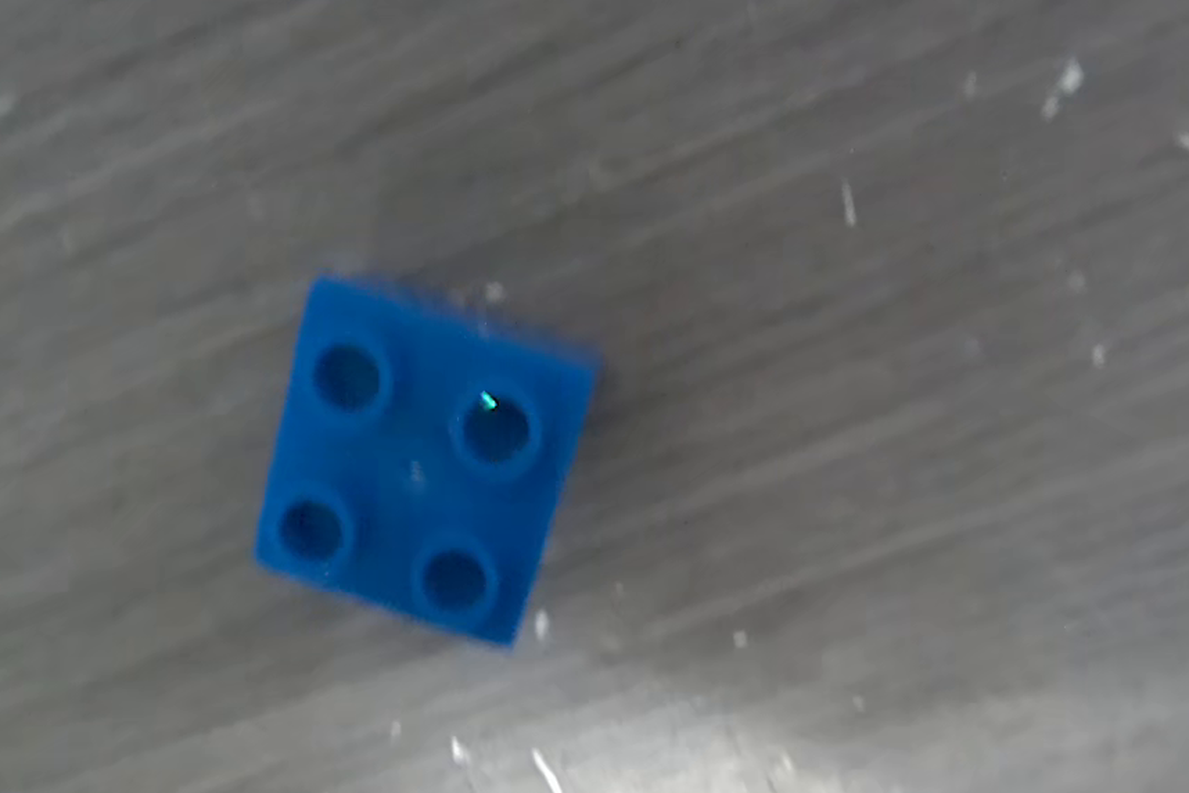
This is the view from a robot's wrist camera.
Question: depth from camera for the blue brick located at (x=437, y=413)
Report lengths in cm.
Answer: Roughly 9.6 cm from the viewpoint.

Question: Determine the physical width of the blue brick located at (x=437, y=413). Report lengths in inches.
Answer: 1.2 in, roughly.

